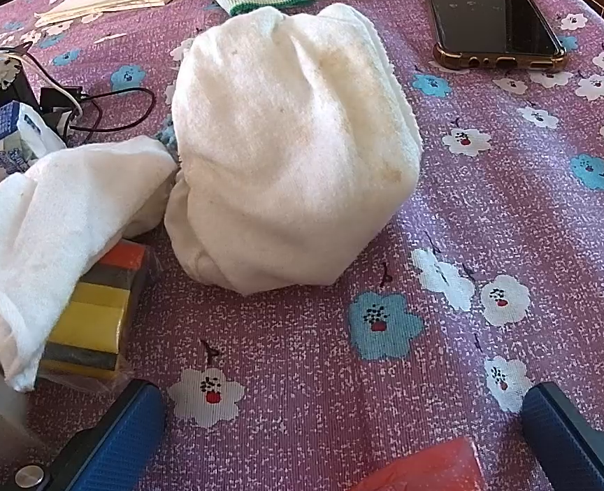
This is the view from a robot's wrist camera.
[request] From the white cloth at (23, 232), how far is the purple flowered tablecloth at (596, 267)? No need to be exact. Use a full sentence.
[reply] Taking depth into account, the white cloth at (23, 232) and the purple flowered tablecloth at (596, 267) are 178 millimetres apart.
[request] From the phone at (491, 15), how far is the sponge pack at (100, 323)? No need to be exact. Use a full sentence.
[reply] Taking depth into account, the phone at (491, 15) and the sponge pack at (100, 323) are 265 millimetres apart.
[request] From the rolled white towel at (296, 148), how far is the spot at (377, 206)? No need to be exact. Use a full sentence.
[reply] Taking depth into account, the rolled white towel at (296, 148) and the spot at (377, 206) are 27 millimetres apart.
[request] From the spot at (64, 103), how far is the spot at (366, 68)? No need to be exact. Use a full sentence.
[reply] Taking depth into account, the spot at (64, 103) and the spot at (366, 68) are 168 millimetres apart.
